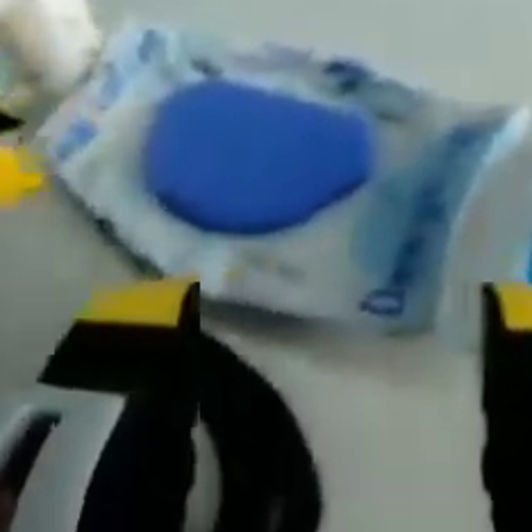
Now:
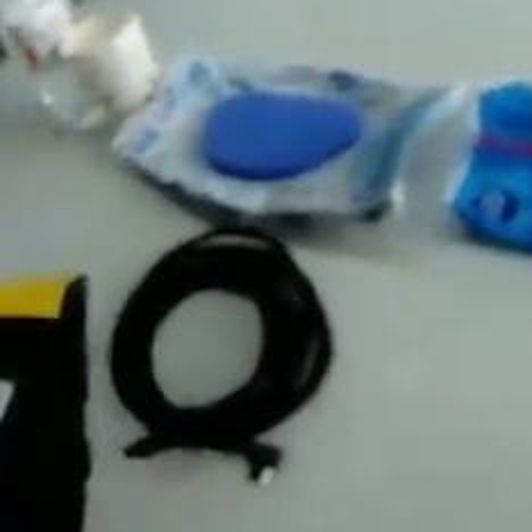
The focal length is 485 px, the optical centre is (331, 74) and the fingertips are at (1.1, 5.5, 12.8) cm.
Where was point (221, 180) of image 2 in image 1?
[168, 226]
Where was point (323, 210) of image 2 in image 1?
[324, 314]
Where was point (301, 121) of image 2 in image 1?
[286, 138]
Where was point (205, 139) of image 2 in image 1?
[150, 154]
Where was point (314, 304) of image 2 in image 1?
[299, 448]
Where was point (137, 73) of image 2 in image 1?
[71, 43]
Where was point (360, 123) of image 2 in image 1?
[372, 149]
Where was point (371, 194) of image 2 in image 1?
[399, 294]
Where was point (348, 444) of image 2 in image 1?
out of view
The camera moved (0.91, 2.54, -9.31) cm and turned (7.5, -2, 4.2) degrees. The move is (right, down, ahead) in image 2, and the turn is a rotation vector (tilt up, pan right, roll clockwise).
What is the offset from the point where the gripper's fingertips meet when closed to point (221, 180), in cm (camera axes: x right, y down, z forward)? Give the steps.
In image 1: (168, 226)
Lens distortion: noticeable, but triangulation still works here
Corrected for the turn = (168, 226) rotated by (-7.5, 2, -4.2) degrees = (193, 309)
Disparity in y = 309 - 180 = 129 px
Pixels from centre = 309 - 74 = 235 px
Depth = (focal length × move down - pixels from centre × move ahead) / disparity = (485 × 2.54 - 235 × (-9.31)) / 129 = (1231.9 - (-2187.85)) / 129 = 3419.75 / 129 = 26.5 cm
Right of the camera ≈ -6.2 cm
Down from the camera ≈ 6.0 cm
Offset = (right, down, depth) - fingertips = (-6.2, 6.0, 26.5) - (1.1, 5.5, 12.8) = (-7.3, 0.5, 13.7) cm
If I closed now, would that point be between the fingertips? no
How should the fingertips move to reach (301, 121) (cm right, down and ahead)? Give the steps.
In image 1: (286, 138)
Lens distortion: small
Corrected for the turn = (286, 138) rotated by (-7.5, 2, -4.2) degrees = (309, 206)
Disparity in y = 206 - 121 = 85 px
Pixels from centre = 206 - 74 = 132 px
Depth = (focal length × move down - pixels from centre × move ahead) / disparity = (485 × 2.54 - 132 × (-9.31)) / 85 = (1231.9 - (-1228.92)) / 85 = 2460.82 / 85 = 29.0 cm
Right of the camera = (x - centre x) × depth / focal length = (301 - 331) × 29.0 / 485 = -1.8 cm
Down from the camera = (y - centre y) × depth / focal length = (121 - 74) × 29.0 / 485 = 2.8 cm
Offset = (right, down, depth) - fingertips = (-1.8, 2.8, 29.0) - (1.1, 5.5, 12.8) = (-2.9, -2.7, 16.2) cm
If I closed now, would that point be between the fingertips? no
